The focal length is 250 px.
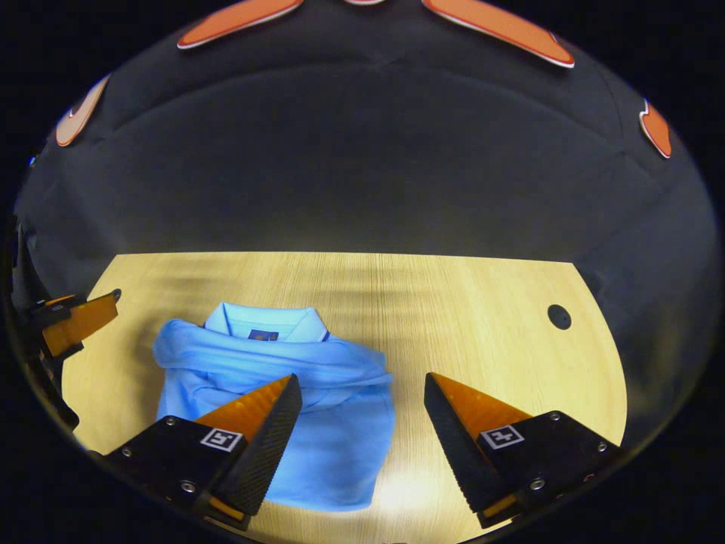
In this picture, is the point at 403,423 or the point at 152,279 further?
the point at 152,279

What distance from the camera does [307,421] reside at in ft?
0.679

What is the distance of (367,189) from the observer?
12.08 inches

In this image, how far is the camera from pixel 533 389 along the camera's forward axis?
8.63 inches

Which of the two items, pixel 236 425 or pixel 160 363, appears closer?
pixel 236 425

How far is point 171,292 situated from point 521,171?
0.618 metres

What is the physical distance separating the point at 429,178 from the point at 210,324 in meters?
0.381

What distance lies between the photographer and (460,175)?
0.908 ft

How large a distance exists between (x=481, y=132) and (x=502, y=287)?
0.275 m

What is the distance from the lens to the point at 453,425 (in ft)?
0.274

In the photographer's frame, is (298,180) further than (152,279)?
No

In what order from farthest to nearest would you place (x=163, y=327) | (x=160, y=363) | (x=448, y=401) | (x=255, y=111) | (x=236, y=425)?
(x=163, y=327)
(x=160, y=363)
(x=255, y=111)
(x=448, y=401)
(x=236, y=425)

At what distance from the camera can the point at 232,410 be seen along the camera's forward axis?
0.088 meters

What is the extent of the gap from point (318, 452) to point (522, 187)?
1.498 feet

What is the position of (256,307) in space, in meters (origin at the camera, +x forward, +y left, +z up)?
(0.325, 0.155, -0.059)

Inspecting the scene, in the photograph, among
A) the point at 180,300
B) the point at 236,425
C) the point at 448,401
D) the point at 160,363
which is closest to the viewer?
the point at 236,425

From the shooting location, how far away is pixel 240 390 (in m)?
0.222

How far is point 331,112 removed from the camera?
213mm

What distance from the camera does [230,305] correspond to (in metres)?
0.321

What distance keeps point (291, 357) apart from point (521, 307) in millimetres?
351

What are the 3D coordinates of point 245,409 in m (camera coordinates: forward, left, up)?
(0.091, 0.058, -0.077)

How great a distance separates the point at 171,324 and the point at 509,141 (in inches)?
22.17

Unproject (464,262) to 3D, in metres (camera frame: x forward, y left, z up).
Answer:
(0.406, -0.184, 0.020)
